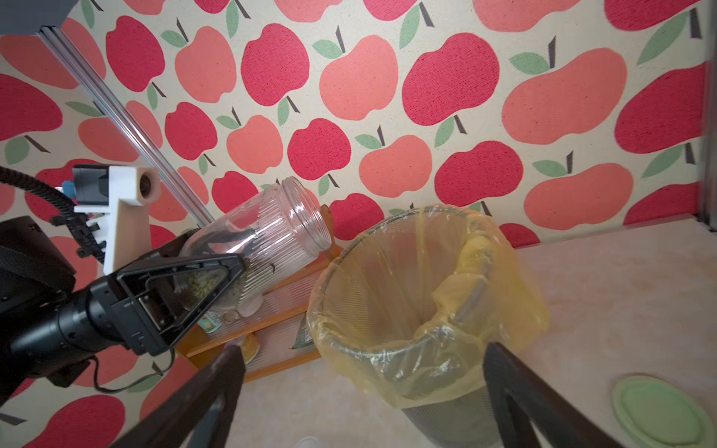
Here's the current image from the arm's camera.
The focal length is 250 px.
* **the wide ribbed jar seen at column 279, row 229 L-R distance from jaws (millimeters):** 71 left
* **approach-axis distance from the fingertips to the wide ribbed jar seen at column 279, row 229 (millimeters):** 123
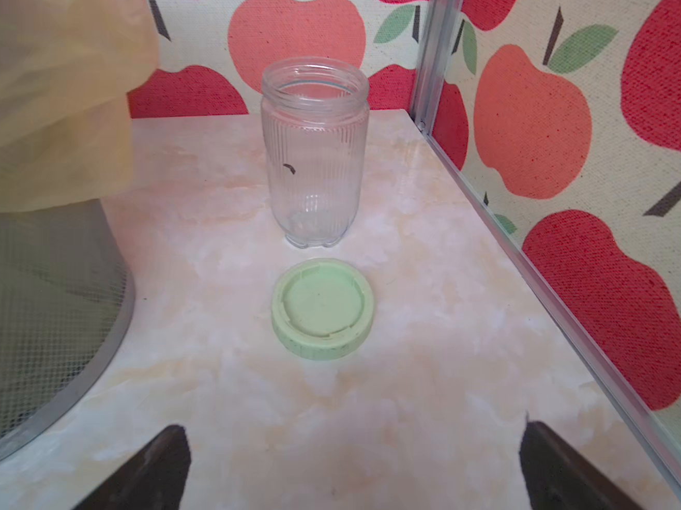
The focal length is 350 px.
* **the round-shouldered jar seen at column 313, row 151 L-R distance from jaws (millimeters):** 28 left
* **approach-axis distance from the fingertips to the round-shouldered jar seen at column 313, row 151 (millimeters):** 184
